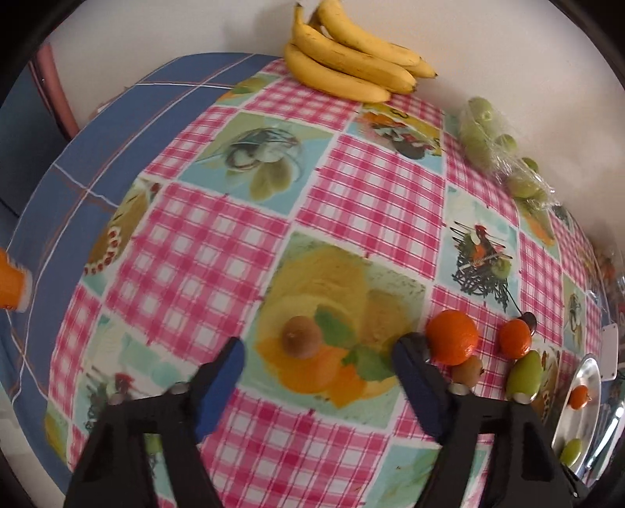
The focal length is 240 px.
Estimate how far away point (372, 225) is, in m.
0.185
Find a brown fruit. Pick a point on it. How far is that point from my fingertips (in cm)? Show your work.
Where the fingertips would meet: pixel (316, 337), depth ≈ 13.1 cm
Brown fruit: pixel (302, 337), depth ≈ 13.2 cm
Ahead = object depth − fingertip depth = 13.2 − 13.1 = 0.1 cm
Right of the fingertips ≈ -0.8 cm
Down from the fingertips ≈ 0.0 cm
Straight-line distance = √(ahead² + right² + down²) = √(0.1² + (-0.8)² + 0.0²) = 0.8 cm
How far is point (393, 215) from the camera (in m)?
0.191
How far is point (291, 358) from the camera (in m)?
0.146
